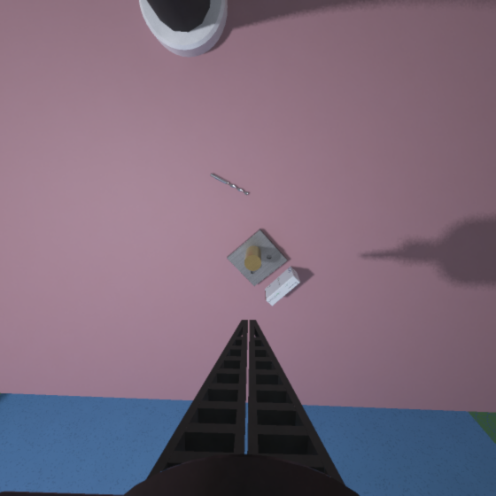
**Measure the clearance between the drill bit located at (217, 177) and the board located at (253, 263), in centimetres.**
5

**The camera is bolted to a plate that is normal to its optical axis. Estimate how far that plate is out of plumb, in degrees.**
71

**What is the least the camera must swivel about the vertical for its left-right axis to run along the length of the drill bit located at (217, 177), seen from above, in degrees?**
27

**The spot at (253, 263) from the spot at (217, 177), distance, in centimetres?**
12

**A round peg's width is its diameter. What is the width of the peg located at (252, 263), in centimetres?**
2

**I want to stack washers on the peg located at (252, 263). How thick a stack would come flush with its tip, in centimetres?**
4

